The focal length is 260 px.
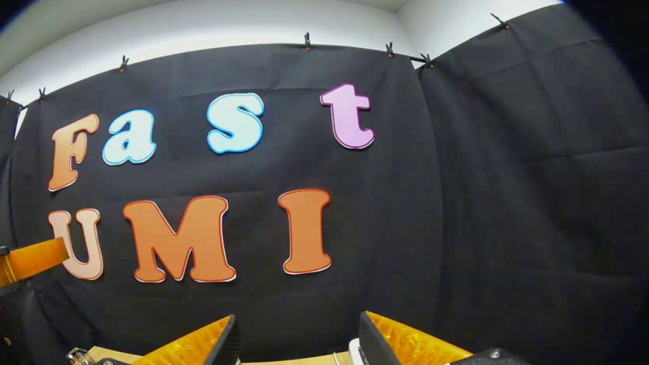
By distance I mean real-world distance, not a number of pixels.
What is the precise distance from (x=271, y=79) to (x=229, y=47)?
0.236m

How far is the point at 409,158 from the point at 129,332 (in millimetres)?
1223

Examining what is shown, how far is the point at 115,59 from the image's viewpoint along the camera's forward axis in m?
0.683

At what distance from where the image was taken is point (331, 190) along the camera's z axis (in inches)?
30.01

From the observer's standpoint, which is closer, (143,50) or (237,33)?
(143,50)

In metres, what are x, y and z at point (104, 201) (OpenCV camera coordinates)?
(-0.689, 0.044, 0.568)

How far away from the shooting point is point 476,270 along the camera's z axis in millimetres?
648

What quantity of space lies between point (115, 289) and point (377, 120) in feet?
3.658

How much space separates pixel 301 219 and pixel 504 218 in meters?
0.607

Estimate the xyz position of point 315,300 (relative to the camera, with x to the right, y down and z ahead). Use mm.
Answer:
(-19, 422, 713)

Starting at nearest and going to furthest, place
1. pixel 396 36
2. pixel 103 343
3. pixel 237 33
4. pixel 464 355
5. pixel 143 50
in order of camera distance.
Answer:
1. pixel 464 355
2. pixel 103 343
3. pixel 143 50
4. pixel 237 33
5. pixel 396 36

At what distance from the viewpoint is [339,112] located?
794mm

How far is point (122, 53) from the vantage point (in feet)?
2.289

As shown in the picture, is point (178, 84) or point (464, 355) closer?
point (464, 355)

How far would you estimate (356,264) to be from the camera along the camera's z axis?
761mm

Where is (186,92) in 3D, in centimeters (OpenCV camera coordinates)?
(-43.1, -34.8, 67.9)

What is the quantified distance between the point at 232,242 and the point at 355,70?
786 mm

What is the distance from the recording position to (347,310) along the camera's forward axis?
2.437ft

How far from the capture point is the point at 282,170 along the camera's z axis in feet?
2.373

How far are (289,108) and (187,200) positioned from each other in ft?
1.453

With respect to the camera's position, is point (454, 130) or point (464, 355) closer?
point (464, 355)

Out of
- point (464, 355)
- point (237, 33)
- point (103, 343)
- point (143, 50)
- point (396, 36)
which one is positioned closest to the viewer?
point (464, 355)

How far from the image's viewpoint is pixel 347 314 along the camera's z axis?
742 millimetres
